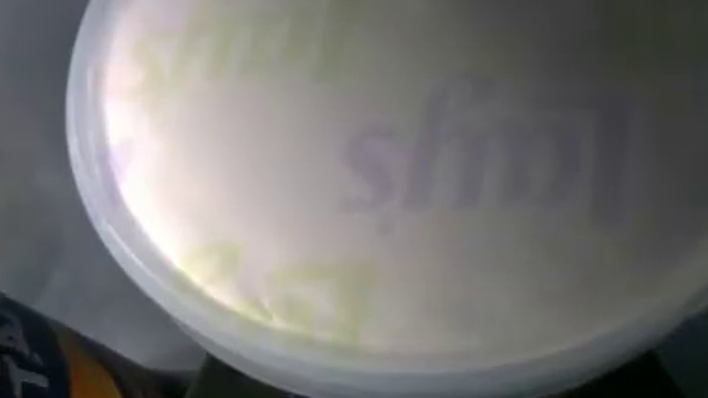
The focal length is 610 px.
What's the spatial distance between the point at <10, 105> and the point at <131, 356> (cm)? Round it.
19
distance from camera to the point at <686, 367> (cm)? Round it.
26
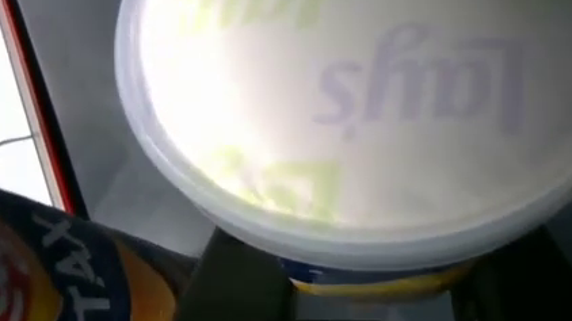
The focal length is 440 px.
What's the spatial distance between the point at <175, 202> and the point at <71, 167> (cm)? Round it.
8
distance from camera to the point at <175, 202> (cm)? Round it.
29
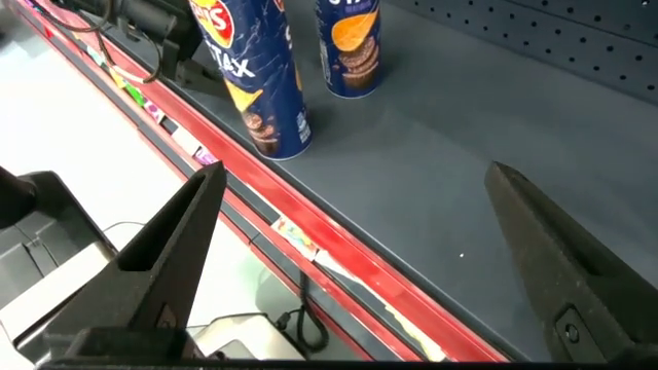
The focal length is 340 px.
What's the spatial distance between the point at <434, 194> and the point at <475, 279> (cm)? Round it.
8
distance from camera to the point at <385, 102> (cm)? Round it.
38
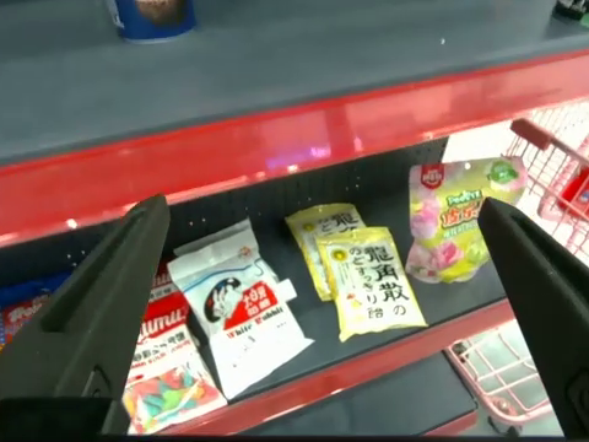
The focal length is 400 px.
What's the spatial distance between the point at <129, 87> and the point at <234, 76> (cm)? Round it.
7
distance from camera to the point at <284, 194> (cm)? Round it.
71
